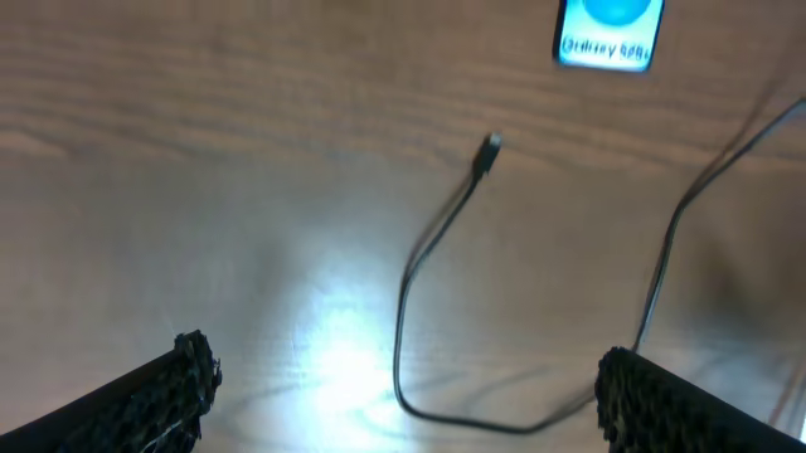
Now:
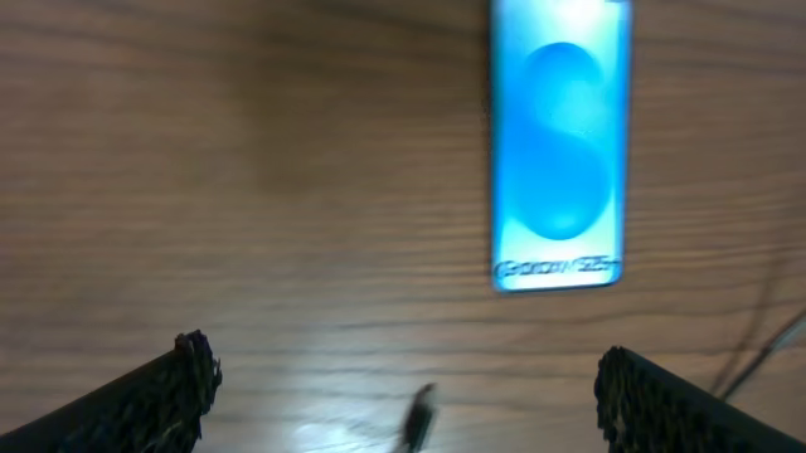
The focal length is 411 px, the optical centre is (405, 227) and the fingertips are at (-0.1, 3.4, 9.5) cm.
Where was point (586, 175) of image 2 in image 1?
out of view
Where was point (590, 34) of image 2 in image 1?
out of view
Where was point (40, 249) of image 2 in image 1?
out of view
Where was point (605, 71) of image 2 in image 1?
out of view
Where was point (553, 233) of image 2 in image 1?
[607, 18]
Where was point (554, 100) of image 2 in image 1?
out of view
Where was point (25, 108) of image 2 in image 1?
out of view
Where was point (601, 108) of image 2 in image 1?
out of view
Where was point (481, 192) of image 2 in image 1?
out of view
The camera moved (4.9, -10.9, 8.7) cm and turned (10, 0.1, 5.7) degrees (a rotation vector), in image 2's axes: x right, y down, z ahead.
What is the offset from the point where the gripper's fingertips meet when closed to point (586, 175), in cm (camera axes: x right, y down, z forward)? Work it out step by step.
Same point in image 1: out of view, so can't triangulate
Depth ≈ 21.4 cm
Right of the camera = (x - centre x) × depth / focal length = (586 - 405) × 21.4 / 411 = 9.4 cm
Down from the camera = (y - centre y) × depth / focal length = (175 - 227) × 21.4 / 411 = -2.7 cm
From the fingertips = (right, down, depth) - fingertips = (9.4, -2.7, 21.4) - (-0.1, 3.4, 9.5) = (9.5, -6.1, 11.9) cm
Is that point where the fingertips would close? no
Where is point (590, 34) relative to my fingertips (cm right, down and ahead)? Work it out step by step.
Same point in image 1: out of view, so can't triangulate
Depth ≈ 20.7 cm
Right of the camera = (x - centre x) × depth / focal length = (590 - 405) × 20.7 / 411 = 9.3 cm
Down from the camera = (y - centre y) × depth / focal length = (34 - 227) × 20.7 / 411 = -9.7 cm
From the fingertips = (right, down, depth) - fingertips = (9.3, -9.7, 20.7) - (-0.1, 3.4, 9.5) = (9.4, -13.1, 11.2) cm
Is that point where the fingertips would close? no
